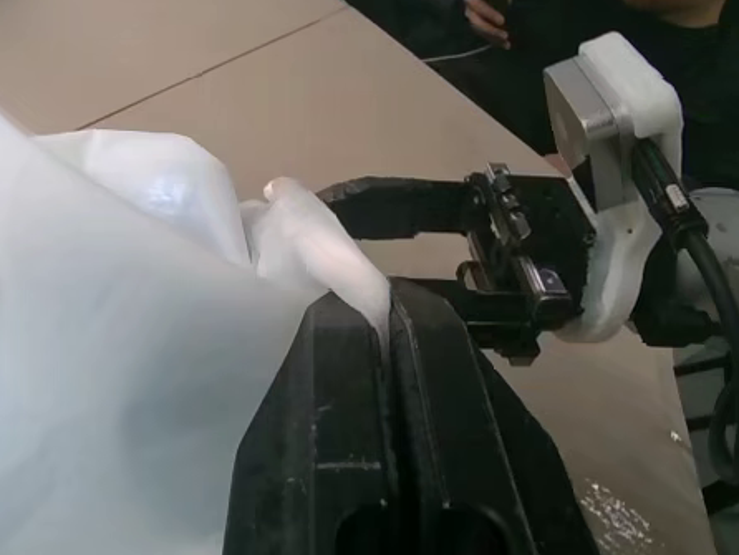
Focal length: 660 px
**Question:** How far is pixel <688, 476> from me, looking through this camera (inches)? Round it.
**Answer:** 15 inches

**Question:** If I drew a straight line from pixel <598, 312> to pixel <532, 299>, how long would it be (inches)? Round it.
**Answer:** 1 inch

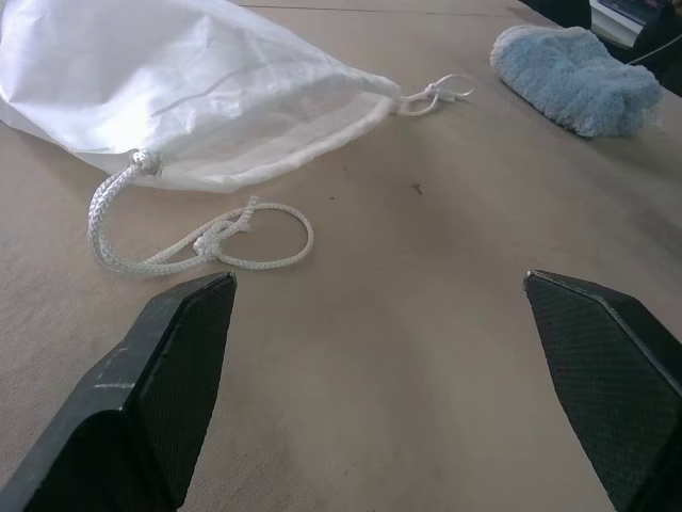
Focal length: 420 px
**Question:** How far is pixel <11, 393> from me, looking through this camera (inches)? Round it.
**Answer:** 4 inches

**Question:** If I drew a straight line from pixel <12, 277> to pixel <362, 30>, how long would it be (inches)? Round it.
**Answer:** 12 inches

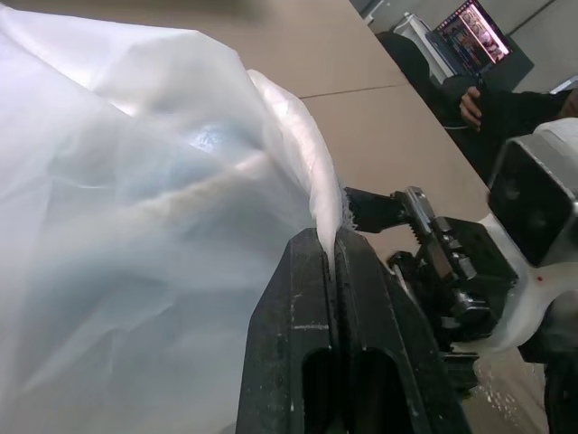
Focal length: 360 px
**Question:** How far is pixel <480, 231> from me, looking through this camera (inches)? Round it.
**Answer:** 6 inches

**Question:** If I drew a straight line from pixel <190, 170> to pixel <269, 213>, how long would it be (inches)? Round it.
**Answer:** 1 inch

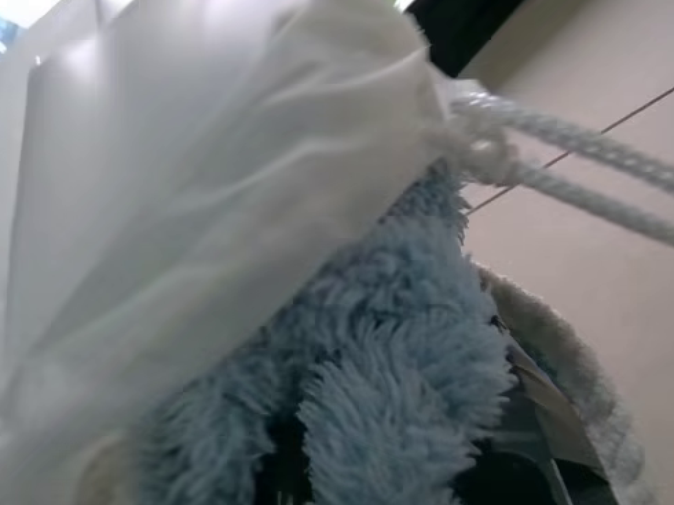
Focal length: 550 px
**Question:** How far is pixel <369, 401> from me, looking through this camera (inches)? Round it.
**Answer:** 2 inches

